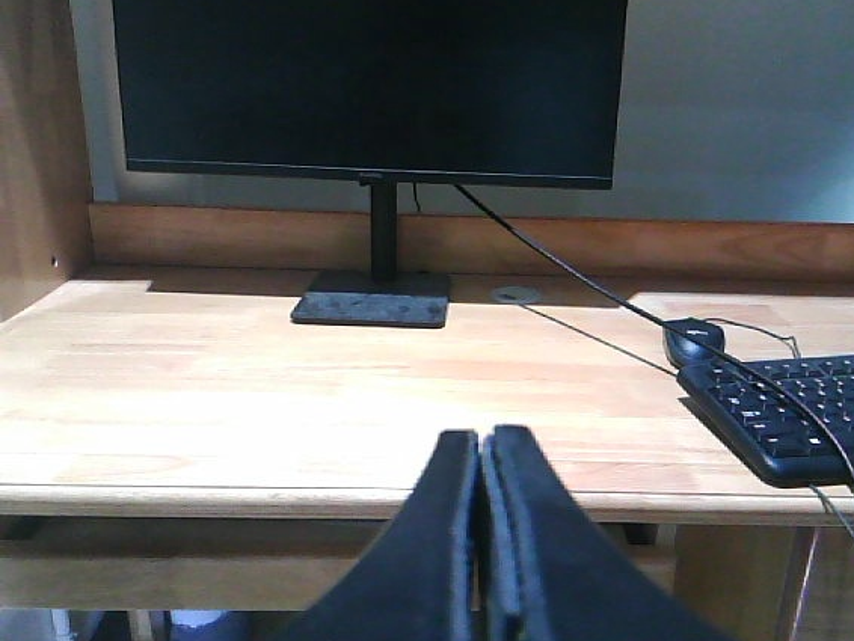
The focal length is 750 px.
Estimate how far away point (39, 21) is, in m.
0.84
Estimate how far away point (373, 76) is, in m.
0.79
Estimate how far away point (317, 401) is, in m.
0.68
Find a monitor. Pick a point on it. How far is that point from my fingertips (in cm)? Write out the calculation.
Where the fingertips would meet: at (486, 481), depth ≈ 12.0 cm
Monitor: at (368, 65), depth ≈ 78.9 cm
Forward = object depth - fingertip depth = 78.9 - 12.0 = 66.9 cm
Right of the fingertips ≈ -12.3 cm
Down from the fingertips ≈ -27.1 cm
Straight-line distance = sqrt(forward^2 + right^2 + down^2) = sqrt(66.9^2 + (-12.3)^2 + (-27.1)^2) = 73.2 cm
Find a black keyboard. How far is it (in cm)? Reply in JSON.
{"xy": [845, 409], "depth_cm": 61.9}
